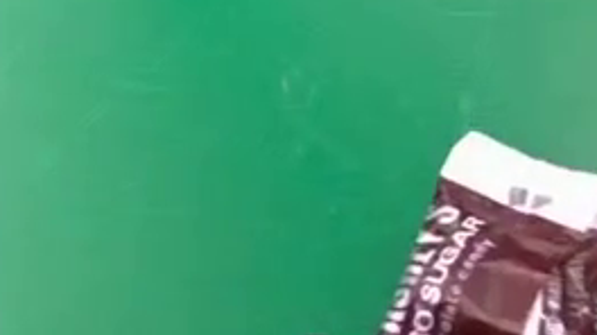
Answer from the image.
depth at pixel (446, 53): 5.4in
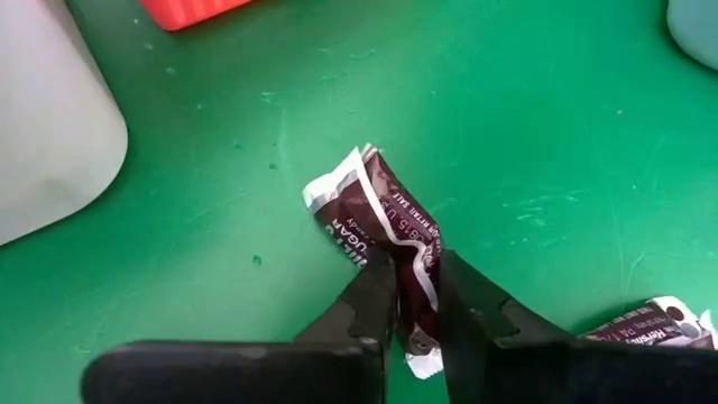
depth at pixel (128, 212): 4.2in
